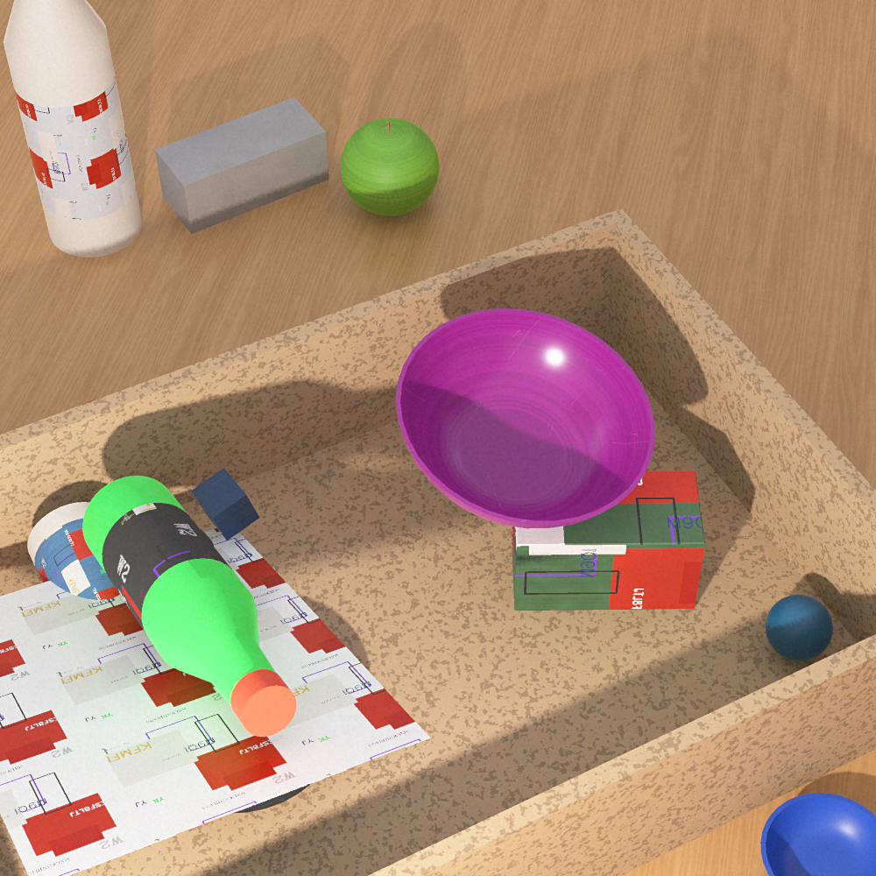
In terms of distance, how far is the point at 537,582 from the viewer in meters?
1.126

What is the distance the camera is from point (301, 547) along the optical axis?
3.899ft

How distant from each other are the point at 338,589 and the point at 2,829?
0.874 ft

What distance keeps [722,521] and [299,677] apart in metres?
0.374

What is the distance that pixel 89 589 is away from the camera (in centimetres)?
106.9

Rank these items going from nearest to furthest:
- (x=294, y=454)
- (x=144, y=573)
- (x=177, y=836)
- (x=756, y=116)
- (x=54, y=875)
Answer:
1. (x=54, y=875)
2. (x=144, y=573)
3. (x=177, y=836)
4. (x=294, y=454)
5. (x=756, y=116)

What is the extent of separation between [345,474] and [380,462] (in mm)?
27

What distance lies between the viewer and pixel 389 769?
1.072m

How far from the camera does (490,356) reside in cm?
115.1

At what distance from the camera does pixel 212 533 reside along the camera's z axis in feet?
3.698

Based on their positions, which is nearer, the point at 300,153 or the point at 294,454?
the point at 294,454

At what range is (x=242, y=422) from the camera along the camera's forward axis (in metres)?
1.187

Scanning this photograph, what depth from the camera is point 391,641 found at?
3.726 ft

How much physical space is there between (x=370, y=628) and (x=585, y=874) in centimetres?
23.2

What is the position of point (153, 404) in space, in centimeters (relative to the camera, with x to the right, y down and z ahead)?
(-18.7, -2.2, 113.4)

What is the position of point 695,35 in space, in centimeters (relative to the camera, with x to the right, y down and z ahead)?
(23.7, -37.0, 158.2)

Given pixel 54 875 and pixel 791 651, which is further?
pixel 791 651

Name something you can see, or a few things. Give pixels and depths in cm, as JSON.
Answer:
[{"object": "bottle", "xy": [186, 597], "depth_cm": 93.6}, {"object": "box", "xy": [618, 553], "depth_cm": 110.4}]
